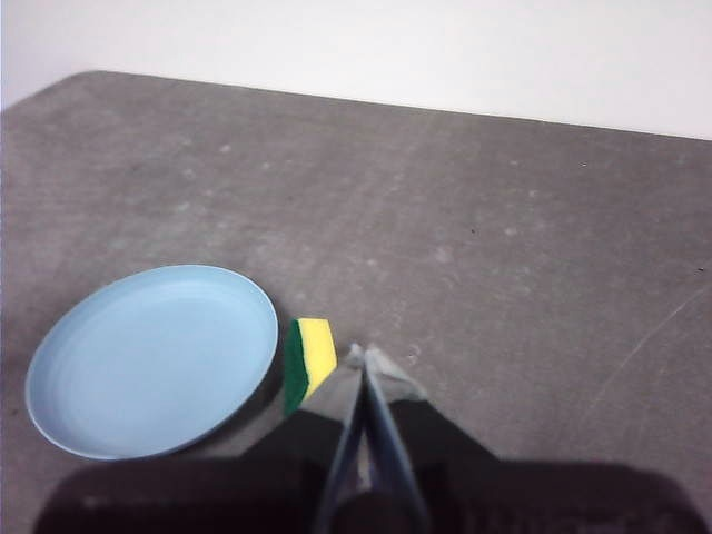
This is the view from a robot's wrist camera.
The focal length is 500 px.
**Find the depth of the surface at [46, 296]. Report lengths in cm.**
50.2

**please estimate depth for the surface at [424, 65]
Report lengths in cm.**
75.2

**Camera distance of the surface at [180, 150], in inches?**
28.1

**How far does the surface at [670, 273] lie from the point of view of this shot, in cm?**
49.5

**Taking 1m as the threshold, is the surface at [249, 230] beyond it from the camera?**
nope

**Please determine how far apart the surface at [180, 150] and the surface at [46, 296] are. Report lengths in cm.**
29.3

